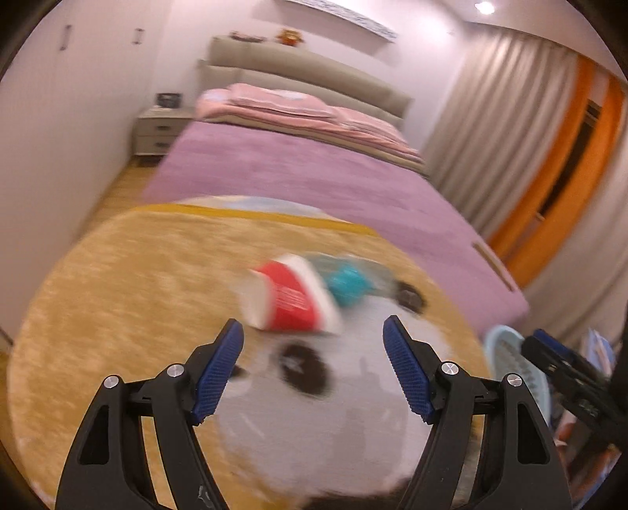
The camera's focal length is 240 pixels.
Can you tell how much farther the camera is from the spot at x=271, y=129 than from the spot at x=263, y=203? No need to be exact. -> around 91 cm
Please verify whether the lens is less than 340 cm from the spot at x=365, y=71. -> yes
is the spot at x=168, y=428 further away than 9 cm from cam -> no
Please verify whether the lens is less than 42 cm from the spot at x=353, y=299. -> yes
